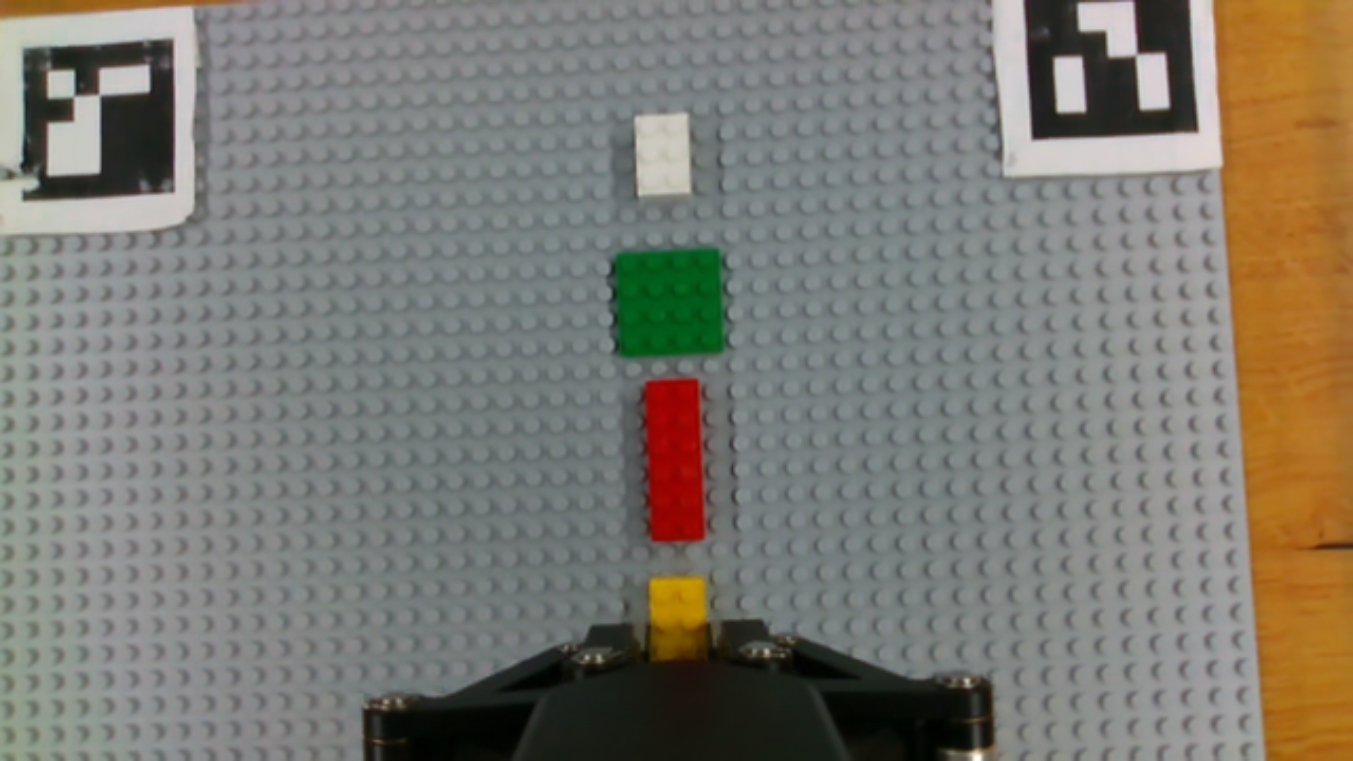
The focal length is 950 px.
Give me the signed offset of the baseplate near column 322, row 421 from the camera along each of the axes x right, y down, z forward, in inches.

(-4.4, 0.3, 11.5)

